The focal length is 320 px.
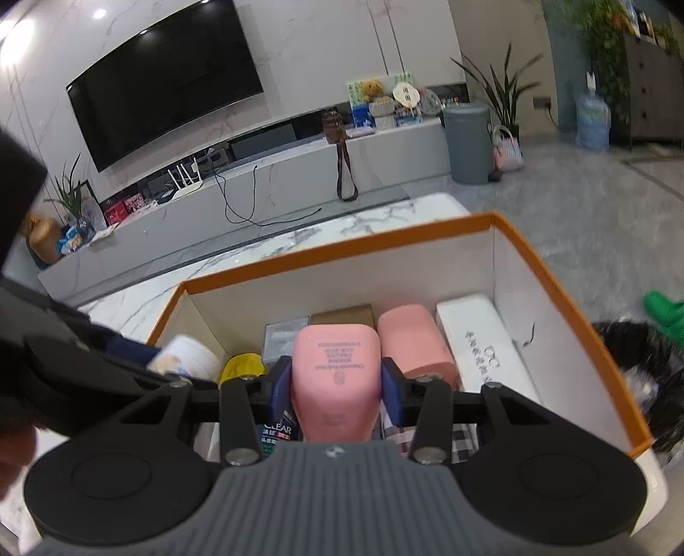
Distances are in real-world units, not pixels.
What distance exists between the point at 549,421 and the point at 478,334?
0.203 metres

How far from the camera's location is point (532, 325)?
0.669 ft

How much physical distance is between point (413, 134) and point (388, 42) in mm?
610

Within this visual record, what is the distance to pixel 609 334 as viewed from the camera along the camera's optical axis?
1.326 ft

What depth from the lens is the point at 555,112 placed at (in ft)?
5.498

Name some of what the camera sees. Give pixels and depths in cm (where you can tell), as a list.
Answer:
- white long carton (479, 338): 25.1 cm
- black bin (641, 364)
- pink bottle (336, 377): 12.8 cm
- pink roll (413, 342): 23.9 cm
- canister (188, 357): 19.1 cm

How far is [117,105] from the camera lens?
53.49 inches

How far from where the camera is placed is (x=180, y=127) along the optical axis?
1595mm

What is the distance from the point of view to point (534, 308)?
0.199 meters

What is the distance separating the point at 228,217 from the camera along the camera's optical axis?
5.659ft

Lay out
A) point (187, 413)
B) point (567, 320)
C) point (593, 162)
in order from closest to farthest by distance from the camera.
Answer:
1. point (187, 413)
2. point (567, 320)
3. point (593, 162)

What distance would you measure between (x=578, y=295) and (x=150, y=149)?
2.285 m

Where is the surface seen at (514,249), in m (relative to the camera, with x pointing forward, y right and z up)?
(0.217, 0.134, 0.030)

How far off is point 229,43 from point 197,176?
0.829m

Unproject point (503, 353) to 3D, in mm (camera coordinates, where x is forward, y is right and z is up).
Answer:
(232, 134, -53)

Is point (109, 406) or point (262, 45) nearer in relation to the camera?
point (109, 406)

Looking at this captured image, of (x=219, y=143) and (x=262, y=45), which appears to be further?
(x=219, y=143)

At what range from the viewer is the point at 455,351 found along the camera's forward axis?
247mm
